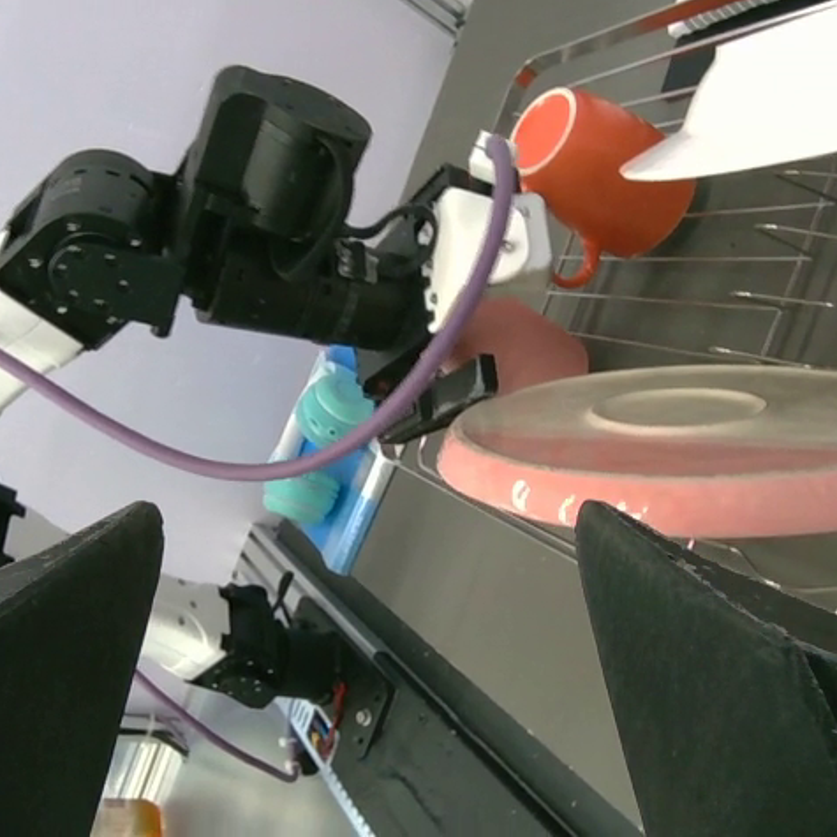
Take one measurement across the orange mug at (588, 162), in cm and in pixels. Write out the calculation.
True size ≈ 12.1 cm
Edges: (550, 90), (636, 254)
Size in pixels = √((636 - 550)² + (254 - 90)²) = 185 px
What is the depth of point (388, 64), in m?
0.894
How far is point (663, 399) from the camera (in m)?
0.318
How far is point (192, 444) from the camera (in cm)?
88.4
